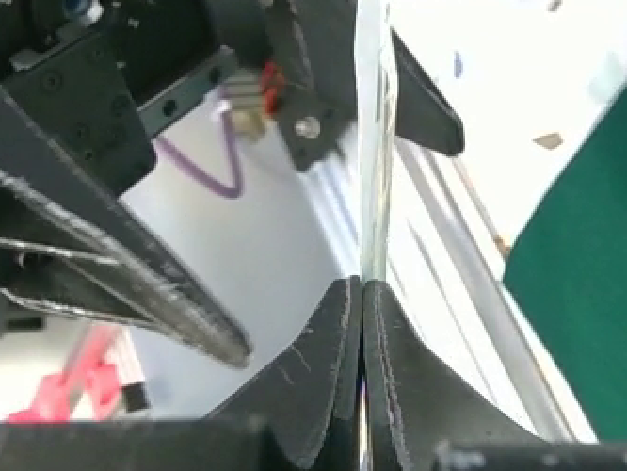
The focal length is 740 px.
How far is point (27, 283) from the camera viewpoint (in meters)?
0.207

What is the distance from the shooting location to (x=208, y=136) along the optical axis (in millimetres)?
589

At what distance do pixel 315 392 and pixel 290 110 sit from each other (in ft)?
1.273

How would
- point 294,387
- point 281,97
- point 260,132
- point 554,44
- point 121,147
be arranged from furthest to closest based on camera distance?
1. point 260,132
2. point 281,97
3. point 554,44
4. point 121,147
5. point 294,387

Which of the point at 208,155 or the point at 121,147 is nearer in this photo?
the point at 121,147

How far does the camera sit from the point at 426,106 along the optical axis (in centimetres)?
20.5

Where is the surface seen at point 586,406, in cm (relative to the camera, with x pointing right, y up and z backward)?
(11.8, -7.3, -31.4)

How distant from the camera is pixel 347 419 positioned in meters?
0.082

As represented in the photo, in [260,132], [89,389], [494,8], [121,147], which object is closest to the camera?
[121,147]

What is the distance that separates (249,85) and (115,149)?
0.303m

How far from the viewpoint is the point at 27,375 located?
2.247m

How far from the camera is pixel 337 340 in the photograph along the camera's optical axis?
107 mm

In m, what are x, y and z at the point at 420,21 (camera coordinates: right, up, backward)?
(0.054, 0.108, -0.367)

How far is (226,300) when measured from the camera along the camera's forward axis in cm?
61.5

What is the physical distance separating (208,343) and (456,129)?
0.091 metres

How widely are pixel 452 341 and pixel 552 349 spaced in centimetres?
6.9

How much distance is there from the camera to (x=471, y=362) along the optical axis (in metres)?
0.375

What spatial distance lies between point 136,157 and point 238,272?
36.2 centimetres

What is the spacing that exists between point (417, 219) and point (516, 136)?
3.34 inches

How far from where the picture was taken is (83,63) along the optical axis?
0.205 meters

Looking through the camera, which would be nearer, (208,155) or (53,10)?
(53,10)

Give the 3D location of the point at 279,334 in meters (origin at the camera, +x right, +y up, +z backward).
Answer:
(-0.024, -0.071, -0.541)

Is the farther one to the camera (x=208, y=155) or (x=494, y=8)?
(x=208, y=155)
